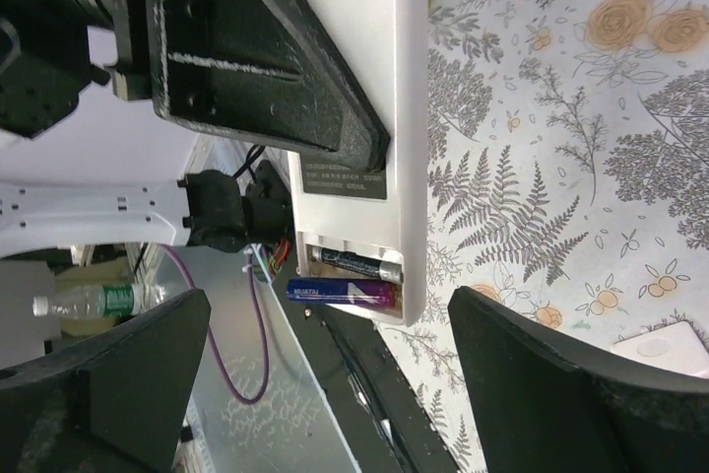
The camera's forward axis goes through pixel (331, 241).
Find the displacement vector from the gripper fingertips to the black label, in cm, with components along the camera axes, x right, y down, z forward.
0.0, -4.0, 0.1
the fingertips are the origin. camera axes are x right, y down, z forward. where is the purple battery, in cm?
-0.8, 0.1, 1.7
